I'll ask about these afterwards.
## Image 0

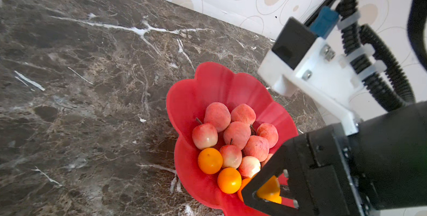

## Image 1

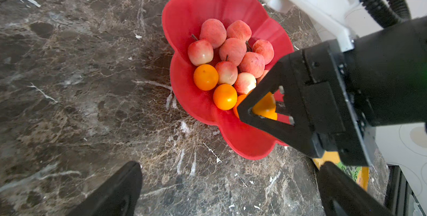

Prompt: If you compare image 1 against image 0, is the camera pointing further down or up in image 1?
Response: Down.

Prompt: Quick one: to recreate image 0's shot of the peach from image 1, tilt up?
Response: Yes.

